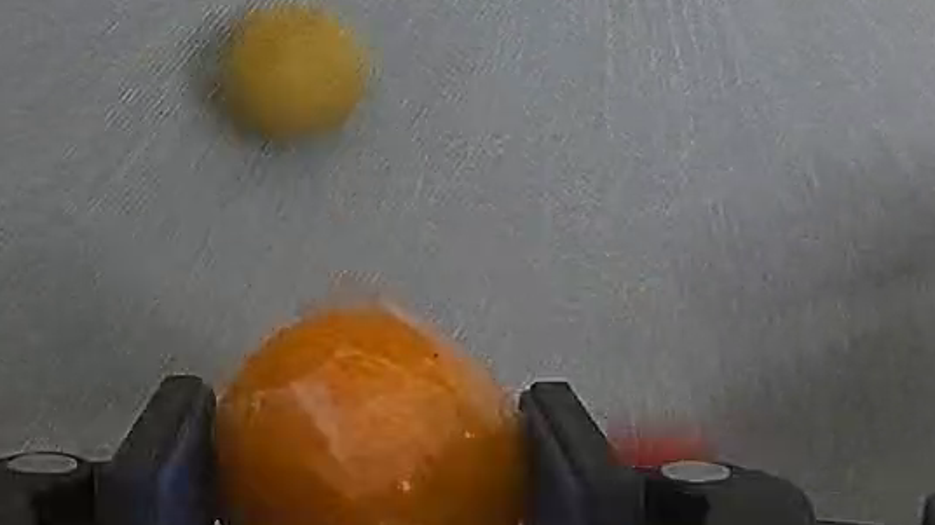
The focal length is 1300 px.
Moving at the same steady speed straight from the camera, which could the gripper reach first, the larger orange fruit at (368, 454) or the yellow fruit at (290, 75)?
The larger orange fruit
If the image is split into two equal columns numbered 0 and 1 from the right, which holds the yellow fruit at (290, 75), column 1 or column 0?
Column 1
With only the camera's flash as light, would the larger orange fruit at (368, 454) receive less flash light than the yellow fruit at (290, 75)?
No
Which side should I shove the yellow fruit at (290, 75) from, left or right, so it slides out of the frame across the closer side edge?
Right
